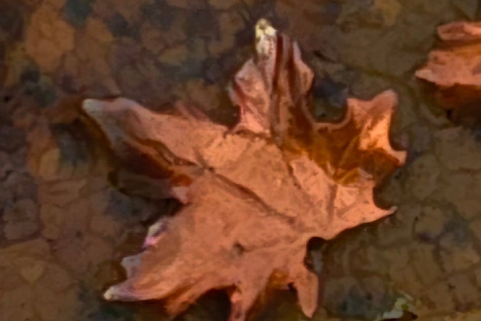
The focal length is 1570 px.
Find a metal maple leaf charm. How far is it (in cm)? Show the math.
Pixel: (251, 183)
Opposite edges: (107, 295), (391, 93)
Span in the image = √((391 − 107)² + (295 − 93)²) = 349 px
True span ≈ 1.6 cm
Depth = focal length × true span ÷ span in the image = 1570 × 1.6 ÷ 349 = 7.2 cm
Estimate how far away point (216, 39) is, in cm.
7.2
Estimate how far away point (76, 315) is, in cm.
7.1
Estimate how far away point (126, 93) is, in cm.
7.1
